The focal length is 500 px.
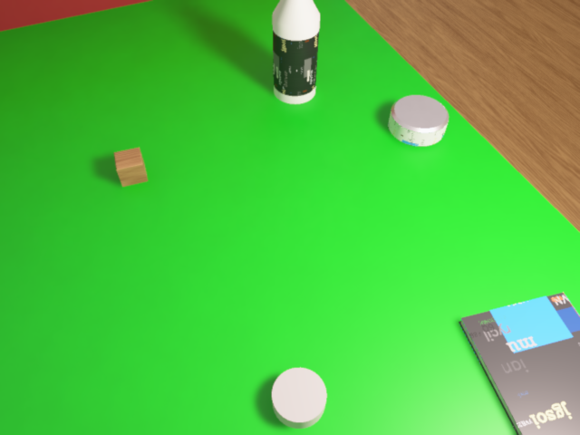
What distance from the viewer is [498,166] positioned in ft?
2.369

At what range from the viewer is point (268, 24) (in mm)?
954

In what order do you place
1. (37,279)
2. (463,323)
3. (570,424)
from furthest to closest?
1. (37,279)
2. (463,323)
3. (570,424)

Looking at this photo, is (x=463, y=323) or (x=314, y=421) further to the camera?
(x=463, y=323)

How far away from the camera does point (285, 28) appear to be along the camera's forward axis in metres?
0.706

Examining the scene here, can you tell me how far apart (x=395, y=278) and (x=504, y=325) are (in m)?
0.129

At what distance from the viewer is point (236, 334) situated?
1.818 feet

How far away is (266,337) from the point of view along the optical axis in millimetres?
553

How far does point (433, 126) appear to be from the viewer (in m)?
0.722

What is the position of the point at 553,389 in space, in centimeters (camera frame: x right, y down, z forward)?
(26.8, 17.5, 50.9)

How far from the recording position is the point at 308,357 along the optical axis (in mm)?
539

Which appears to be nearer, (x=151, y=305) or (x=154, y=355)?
(x=154, y=355)

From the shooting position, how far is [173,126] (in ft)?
2.522

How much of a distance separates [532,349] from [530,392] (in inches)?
1.94

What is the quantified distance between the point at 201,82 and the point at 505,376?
62.5 cm

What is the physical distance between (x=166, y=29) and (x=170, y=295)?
22.66 inches

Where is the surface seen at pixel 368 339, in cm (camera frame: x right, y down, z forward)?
(8.6, 13.4, 55.2)

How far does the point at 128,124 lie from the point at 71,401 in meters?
0.422

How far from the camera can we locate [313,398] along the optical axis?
491mm

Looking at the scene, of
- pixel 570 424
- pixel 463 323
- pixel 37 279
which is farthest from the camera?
pixel 37 279

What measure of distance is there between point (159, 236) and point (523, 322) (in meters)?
0.444

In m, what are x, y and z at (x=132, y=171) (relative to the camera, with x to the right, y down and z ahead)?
(-0.212, -0.062, 0.674)

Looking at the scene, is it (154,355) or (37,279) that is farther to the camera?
(37,279)
